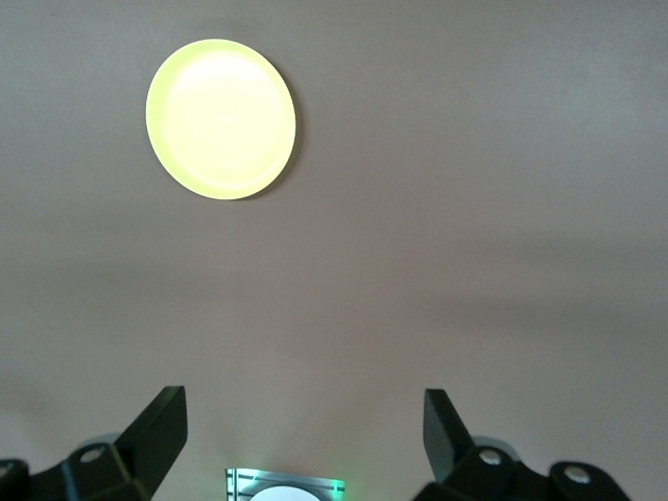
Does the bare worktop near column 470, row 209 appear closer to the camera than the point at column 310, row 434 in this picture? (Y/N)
Y.
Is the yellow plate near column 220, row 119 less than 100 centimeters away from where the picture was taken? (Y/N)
Y.
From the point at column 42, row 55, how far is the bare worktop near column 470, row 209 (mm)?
564 millimeters.
